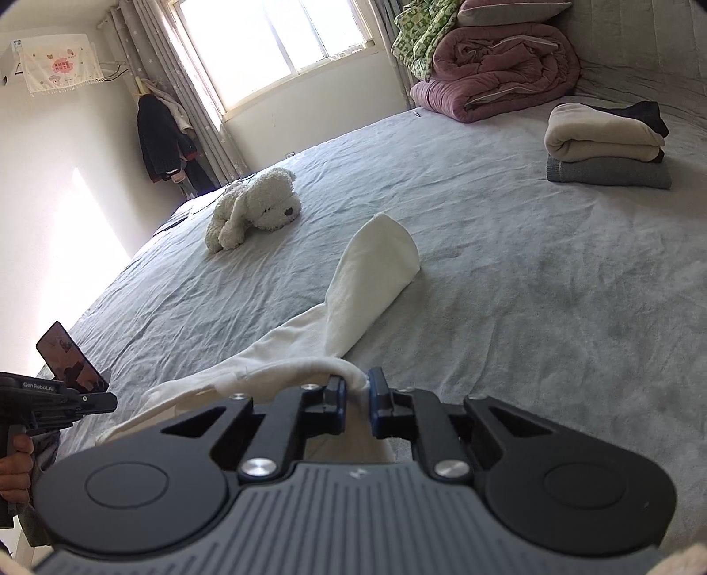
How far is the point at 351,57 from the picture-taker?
78.84 inches

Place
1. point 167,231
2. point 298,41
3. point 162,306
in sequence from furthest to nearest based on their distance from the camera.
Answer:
point 298,41
point 167,231
point 162,306

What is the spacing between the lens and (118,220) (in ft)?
5.960

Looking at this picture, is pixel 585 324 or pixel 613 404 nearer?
pixel 613 404

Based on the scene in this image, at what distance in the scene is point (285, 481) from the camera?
52 mm

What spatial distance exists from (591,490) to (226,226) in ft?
2.480

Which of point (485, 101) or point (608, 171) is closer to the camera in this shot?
point (608, 171)

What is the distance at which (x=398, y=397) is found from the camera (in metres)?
0.098

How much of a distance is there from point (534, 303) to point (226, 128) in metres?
2.742

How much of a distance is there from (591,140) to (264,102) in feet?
8.254

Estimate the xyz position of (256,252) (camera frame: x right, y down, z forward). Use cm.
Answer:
(-19.0, -7.8, 60.6)

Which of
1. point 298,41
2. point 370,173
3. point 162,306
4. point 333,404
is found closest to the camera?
point 333,404

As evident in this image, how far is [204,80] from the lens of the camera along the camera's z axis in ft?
6.777

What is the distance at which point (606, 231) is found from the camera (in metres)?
0.275

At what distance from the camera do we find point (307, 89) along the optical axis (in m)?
2.158

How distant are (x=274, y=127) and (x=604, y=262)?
260.7 centimetres

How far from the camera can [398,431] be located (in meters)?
0.090

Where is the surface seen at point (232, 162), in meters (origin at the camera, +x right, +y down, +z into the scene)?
(-0.986, -1.041, 2.354)

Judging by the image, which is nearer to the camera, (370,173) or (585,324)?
(585,324)

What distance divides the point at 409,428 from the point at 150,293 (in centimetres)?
84.0

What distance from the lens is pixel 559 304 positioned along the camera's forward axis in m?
0.236

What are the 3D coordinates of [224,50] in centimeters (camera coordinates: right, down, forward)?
(-108.1, -200.6, 200.4)

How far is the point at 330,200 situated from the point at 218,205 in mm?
311
